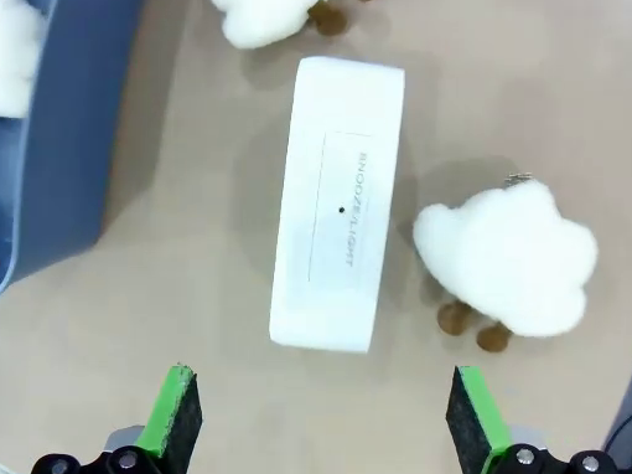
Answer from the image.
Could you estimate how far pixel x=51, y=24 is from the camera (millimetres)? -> 174 millimeters.
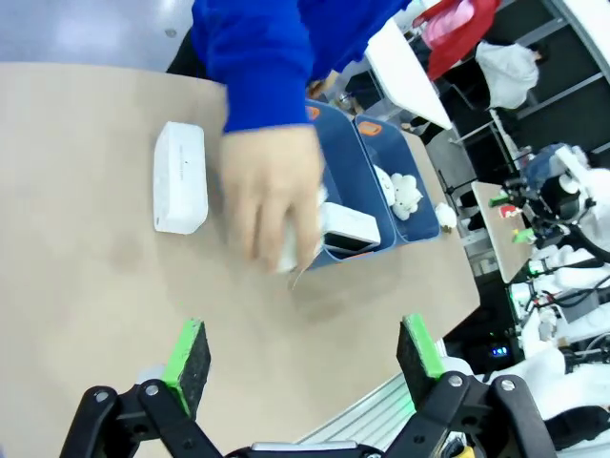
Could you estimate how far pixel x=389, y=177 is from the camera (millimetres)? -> 813 millimeters.
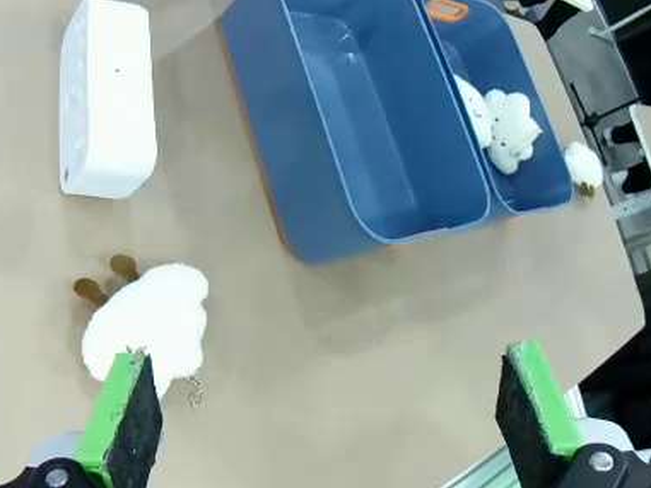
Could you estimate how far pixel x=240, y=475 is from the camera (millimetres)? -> 436 millimeters.
